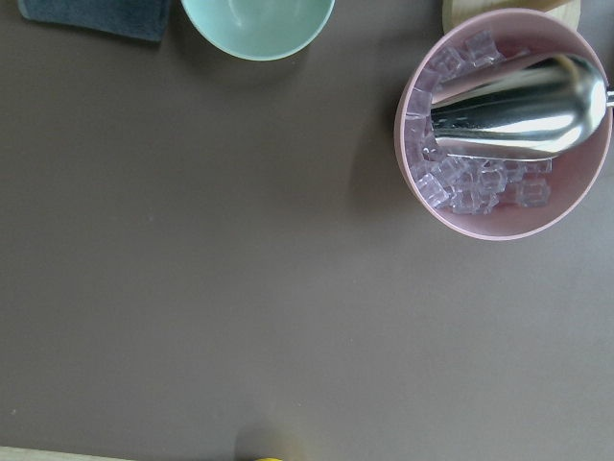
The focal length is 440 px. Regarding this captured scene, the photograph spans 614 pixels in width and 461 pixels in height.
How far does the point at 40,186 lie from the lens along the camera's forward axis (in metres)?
0.430

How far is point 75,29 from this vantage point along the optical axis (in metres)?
0.411

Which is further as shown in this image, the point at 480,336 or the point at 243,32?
the point at 480,336

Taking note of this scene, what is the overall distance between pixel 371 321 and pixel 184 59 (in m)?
0.339

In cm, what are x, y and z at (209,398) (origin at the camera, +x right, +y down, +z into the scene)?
(-11.0, 18.8, 49.3)

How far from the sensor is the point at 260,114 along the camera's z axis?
1.469 feet

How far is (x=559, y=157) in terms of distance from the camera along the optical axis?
435 millimetres

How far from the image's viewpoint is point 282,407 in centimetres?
50.8

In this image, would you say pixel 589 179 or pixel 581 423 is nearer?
pixel 589 179

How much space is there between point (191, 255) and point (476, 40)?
13.50 inches

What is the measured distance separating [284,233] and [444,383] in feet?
0.883

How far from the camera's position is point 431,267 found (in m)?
0.505

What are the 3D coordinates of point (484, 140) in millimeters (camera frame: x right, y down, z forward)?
(157, -79, 397)

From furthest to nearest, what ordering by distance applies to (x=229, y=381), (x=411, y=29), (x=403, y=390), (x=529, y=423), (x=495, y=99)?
(x=529, y=423) > (x=403, y=390) > (x=229, y=381) > (x=411, y=29) > (x=495, y=99)

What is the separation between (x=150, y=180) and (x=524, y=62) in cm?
36.1

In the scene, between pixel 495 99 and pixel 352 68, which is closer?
pixel 495 99

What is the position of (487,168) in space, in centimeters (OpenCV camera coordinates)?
(17.5, -5.9, 43.1)

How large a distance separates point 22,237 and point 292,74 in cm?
31.1

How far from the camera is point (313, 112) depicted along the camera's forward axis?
1.493 ft

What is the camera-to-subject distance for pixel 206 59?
431 mm

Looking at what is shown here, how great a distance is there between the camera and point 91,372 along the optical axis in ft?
1.536

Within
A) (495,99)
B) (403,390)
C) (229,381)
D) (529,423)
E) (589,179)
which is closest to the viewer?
(495,99)

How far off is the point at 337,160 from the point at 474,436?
38.5 cm
